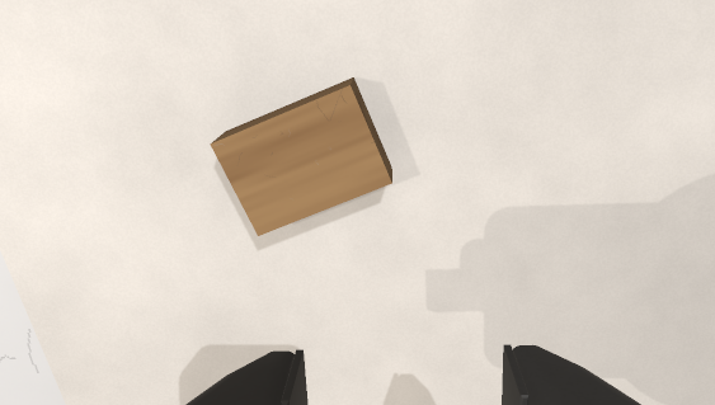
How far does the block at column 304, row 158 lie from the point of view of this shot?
Depth: 180 mm.
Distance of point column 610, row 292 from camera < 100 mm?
No
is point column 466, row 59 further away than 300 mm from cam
No
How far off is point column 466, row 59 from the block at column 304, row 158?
Best guess: 58 mm.
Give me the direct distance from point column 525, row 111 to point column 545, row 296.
66 mm
